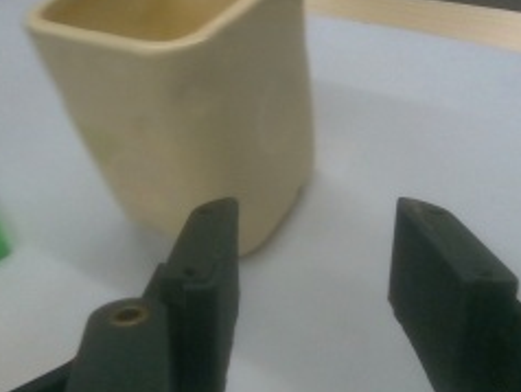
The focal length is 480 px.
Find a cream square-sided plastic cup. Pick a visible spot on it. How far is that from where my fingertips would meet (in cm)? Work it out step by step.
Where the fingertips would meet: at (310, 231), depth ≈ 11.2 cm
Cream square-sided plastic cup: at (163, 90), depth ≈ 15.0 cm
Ahead = object depth − fingertip depth = 15.0 − 11.2 = 3.8 cm
Right of the fingertips ≈ -4.3 cm
Down from the fingertips ≈ -4.2 cm
Straight-line distance = √(ahead² + right² + down²) = √(3.8² + (-4.3)² + (-4.2)²) = 7.1 cm
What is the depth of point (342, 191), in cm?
24.7
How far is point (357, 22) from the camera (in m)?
0.36
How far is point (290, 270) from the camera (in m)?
0.22
